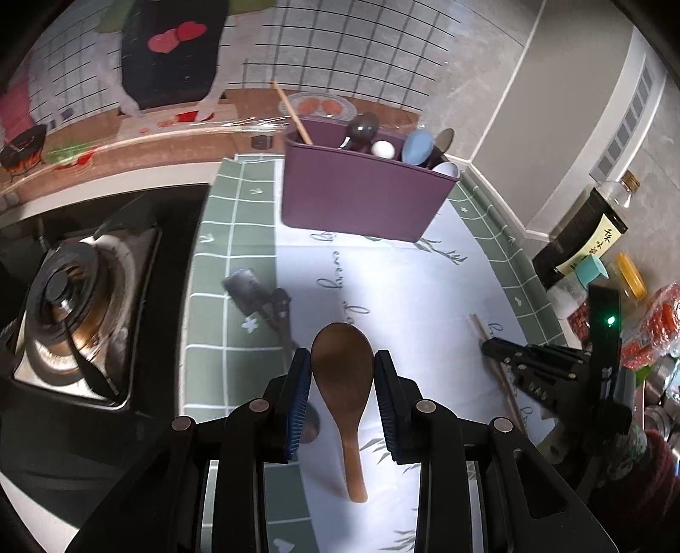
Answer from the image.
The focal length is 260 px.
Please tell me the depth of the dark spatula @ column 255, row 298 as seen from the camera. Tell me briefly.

Looks like 22.7 cm.

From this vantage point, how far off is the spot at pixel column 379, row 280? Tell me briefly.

27.3 cm from the camera.

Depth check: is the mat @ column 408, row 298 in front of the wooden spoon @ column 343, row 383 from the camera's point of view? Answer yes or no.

No

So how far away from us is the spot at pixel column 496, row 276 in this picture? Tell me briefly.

The camera is 33.0 cm from the spot at pixel column 496, row 276.

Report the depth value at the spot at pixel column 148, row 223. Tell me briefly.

22.1 cm.

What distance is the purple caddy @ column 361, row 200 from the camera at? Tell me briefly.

26.3 cm or so.

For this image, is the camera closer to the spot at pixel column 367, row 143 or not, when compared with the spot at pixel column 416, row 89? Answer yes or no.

Yes

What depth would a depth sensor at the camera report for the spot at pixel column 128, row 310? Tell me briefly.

I'd estimate 17.8 cm.

